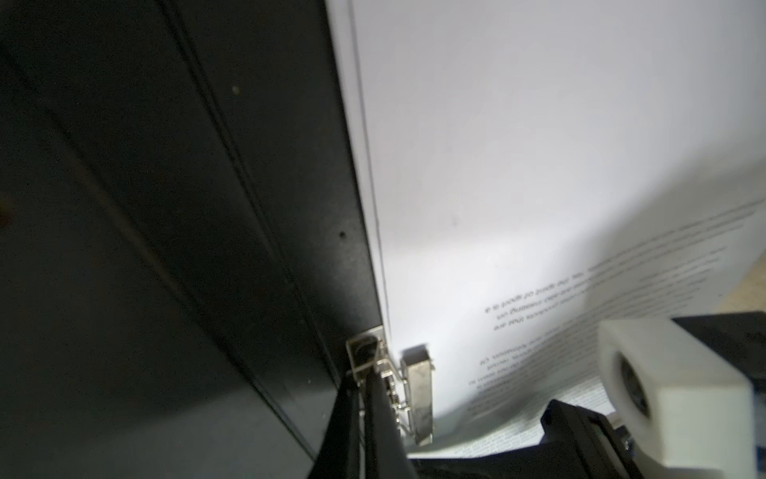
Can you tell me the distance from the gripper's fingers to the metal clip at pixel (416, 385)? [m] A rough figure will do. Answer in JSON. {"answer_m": 0.02}
